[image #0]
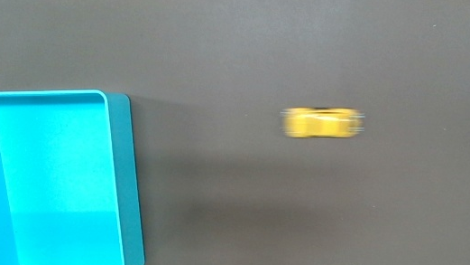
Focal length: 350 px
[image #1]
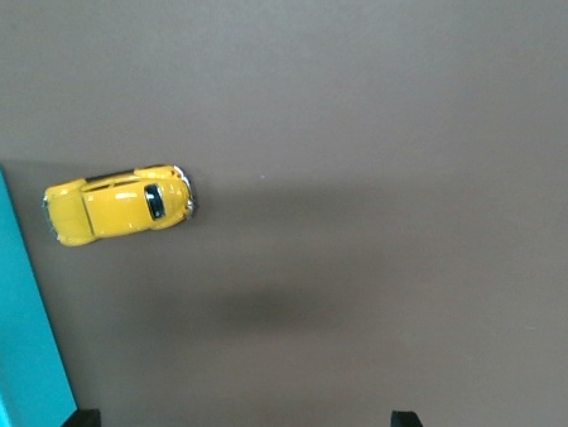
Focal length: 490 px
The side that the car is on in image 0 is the right.
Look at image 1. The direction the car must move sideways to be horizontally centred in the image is right.
